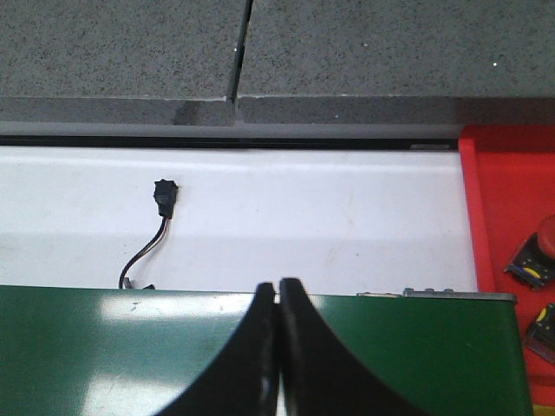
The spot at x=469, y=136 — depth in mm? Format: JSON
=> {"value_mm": 410}
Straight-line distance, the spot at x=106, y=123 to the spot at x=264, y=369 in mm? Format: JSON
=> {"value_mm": 412}
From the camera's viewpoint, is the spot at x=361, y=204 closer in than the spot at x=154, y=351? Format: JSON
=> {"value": false}
